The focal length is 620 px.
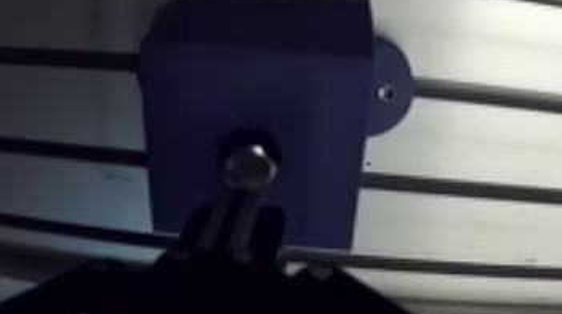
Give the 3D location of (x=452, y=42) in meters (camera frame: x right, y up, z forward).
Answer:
(0.072, 0.049, 0.249)

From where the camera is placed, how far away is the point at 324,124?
0.197m

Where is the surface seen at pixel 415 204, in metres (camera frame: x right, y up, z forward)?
(0.065, -0.023, 0.293)

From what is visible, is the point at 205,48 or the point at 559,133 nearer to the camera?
the point at 205,48

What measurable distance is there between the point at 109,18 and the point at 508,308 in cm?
25.7

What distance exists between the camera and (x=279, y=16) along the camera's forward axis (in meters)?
0.217

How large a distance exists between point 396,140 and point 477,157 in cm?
4.0

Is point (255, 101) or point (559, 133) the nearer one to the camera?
point (255, 101)

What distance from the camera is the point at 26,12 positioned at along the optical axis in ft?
0.861

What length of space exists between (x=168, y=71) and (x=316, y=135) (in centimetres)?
5.2

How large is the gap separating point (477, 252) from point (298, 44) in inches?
6.63

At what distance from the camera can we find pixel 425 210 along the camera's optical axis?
0.293 metres

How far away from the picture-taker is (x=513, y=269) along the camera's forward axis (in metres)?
0.312

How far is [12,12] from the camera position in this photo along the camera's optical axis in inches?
10.35

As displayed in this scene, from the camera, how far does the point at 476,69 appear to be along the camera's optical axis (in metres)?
0.254

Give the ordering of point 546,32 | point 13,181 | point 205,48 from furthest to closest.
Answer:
point 13,181 → point 546,32 → point 205,48

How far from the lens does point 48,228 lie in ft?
1.081

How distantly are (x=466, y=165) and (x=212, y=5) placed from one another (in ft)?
0.454

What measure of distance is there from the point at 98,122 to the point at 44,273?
0.354ft

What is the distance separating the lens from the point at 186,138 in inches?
8.04

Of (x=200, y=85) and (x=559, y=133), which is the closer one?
(x=200, y=85)

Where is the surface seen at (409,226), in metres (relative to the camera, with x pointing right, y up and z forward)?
(0.063, -0.035, 0.299)

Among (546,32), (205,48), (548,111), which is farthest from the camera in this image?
(548,111)
